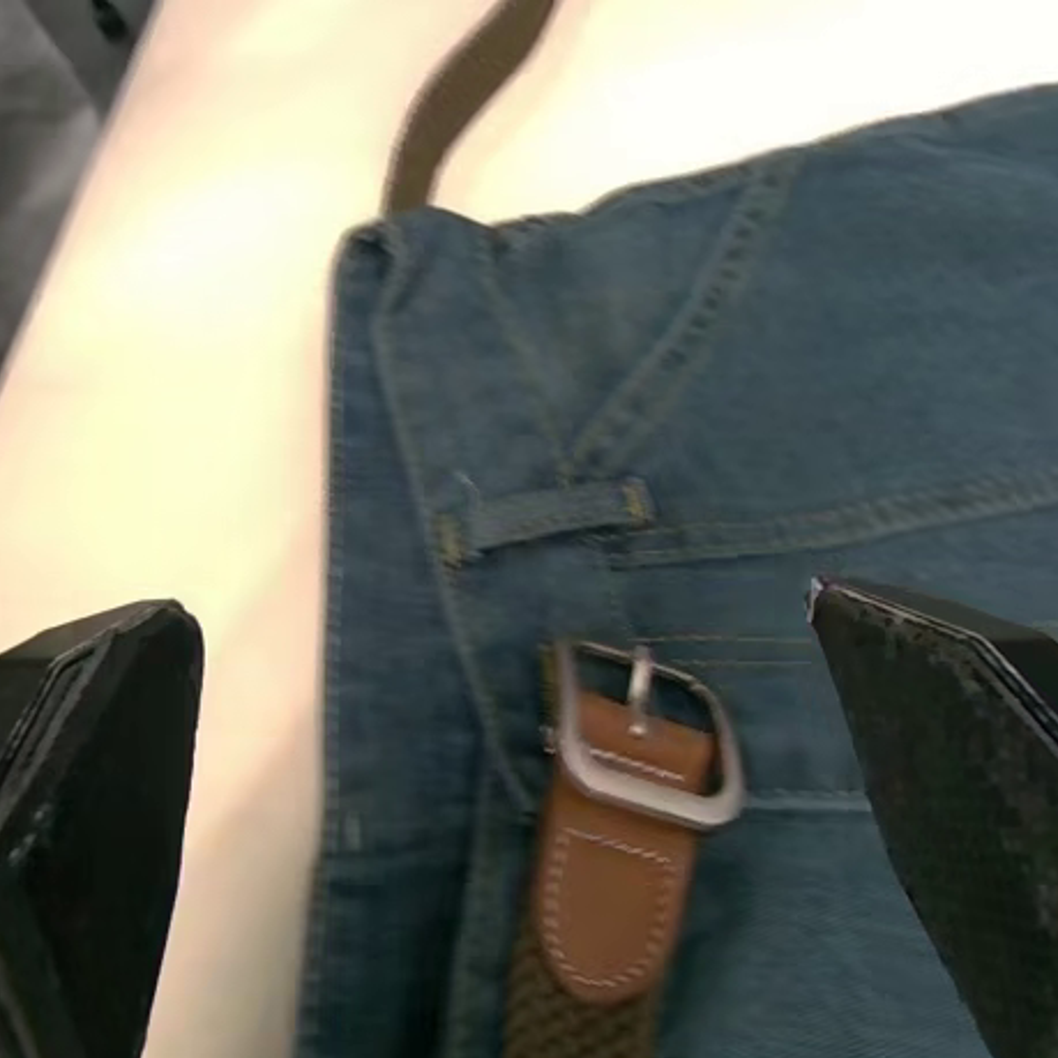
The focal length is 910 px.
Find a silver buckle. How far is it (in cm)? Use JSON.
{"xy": [701, 812], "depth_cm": 17.9}
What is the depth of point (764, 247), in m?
0.283
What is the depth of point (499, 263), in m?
0.283
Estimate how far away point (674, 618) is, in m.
0.224
